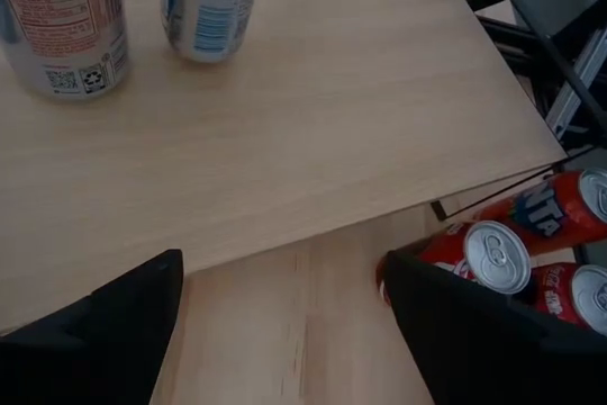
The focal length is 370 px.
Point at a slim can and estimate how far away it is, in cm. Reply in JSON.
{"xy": [205, 23], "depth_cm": 19.8}
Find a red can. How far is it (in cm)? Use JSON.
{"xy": [572, 297], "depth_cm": 26.5}
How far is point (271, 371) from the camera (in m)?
0.318
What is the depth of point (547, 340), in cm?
5.8
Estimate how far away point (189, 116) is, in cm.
22.3
